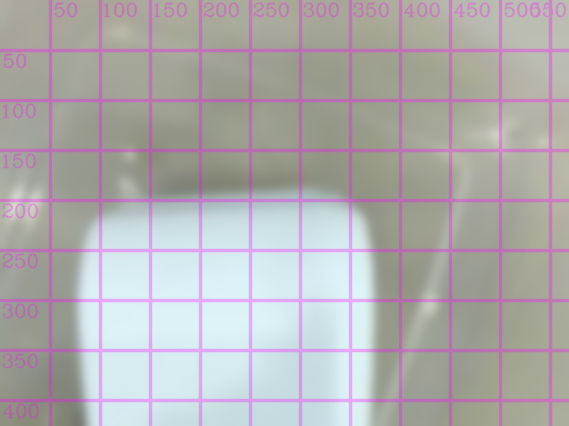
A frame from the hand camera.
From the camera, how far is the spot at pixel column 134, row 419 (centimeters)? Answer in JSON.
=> {"result_cm": 9.5}
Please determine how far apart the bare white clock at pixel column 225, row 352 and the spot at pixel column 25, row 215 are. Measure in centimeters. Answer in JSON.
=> {"result_cm": 10.2}
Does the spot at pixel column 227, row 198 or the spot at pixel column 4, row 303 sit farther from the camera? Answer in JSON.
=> {"result": "spot at pixel column 4, row 303"}
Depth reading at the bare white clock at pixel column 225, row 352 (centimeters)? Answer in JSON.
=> {"result_cm": 9.4}
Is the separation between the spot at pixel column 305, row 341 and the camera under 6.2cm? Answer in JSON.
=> {"result": false}
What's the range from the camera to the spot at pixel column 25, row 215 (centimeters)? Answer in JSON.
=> {"result_cm": 17.4}
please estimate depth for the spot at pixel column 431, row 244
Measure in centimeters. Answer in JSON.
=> {"result_cm": 19.5}
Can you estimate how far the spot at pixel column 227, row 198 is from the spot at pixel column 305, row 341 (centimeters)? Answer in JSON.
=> {"result_cm": 2.9}
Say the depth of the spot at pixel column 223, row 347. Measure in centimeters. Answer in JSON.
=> {"result_cm": 9.4}
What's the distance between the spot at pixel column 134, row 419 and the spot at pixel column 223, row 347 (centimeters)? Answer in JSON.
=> {"result_cm": 1.7}
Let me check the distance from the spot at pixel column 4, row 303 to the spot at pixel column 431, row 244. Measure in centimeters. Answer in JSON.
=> {"result_cm": 12.0}
